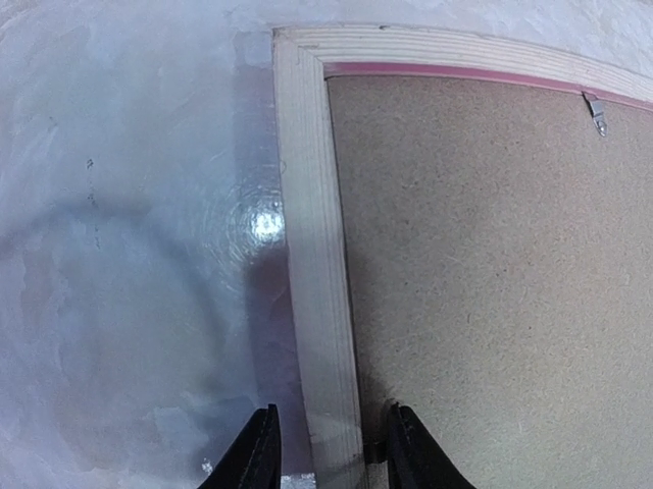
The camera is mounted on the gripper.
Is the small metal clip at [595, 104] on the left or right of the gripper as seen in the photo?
Right
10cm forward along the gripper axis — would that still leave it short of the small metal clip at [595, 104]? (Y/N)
N
